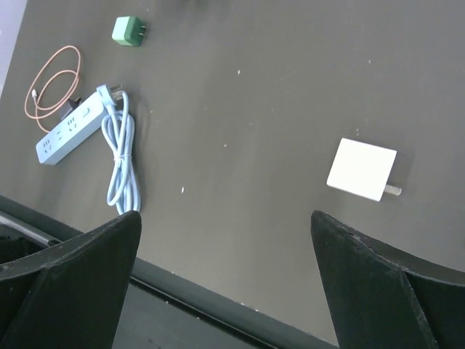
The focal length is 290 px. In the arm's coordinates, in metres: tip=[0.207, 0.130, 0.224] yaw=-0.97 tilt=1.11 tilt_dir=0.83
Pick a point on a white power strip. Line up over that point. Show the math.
White power strip: at (75, 129)
Where the gripper would land: (299, 224)
Error right in the picture ≈ -0.368 m
Error up in the picture ≈ 0.160 m
Picture right, in the arm's axes = (cos(yaw), sin(yaw)) = (cos(-0.97), sin(-0.97)) = (0.565, -0.825)
Picture up, in the arm's axes = (-sin(yaw), cos(yaw)) = (0.825, 0.565)
Move = error right × picture right + error up × picture up = -0.368 × (0.565, -0.825) + 0.160 × (0.825, 0.565) = (-0.076, 0.394) m
New position = tip + move = (0.207, 0.130) + (-0.076, 0.394) = (0.131, 0.524) m
Length of the move = √((-0.076)² + 0.394²) = 0.401 m
Lined up before moving (within 0.02 m)? 0.401 ≥ 0.02, so no
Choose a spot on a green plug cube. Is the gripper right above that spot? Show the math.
Green plug cube: at (129, 28)
Where the gripper would land: (299, 224)
Error right in the picture ≈ -0.258 m
Error up in the picture ≈ 0.317 m
Picture right, in the arm's axes = (cos(yaw), sin(yaw)) = (cos(-0.97), sin(-0.97)) = (0.565, -0.825)
Picture up, in the arm's axes = (-sin(yaw), cos(yaw)) = (0.825, 0.565)
Move = error right × picture right + error up × picture up = -0.258 × (0.565, -0.825) + 0.317 × (0.825, 0.565) = (0.116, 0.392) m
New position = tip + move = (0.207, 0.130) + (0.116, 0.392) = (0.323, 0.522) m
Length of the move = √(0.116² + 0.392²) = 0.409 m
Lined up (within 0.02 m)? 0.409 ≥ 0.02, so no
